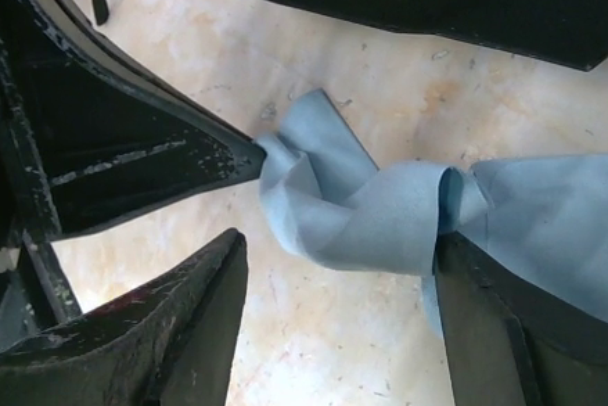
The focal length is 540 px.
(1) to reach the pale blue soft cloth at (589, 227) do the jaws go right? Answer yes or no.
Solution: Yes.
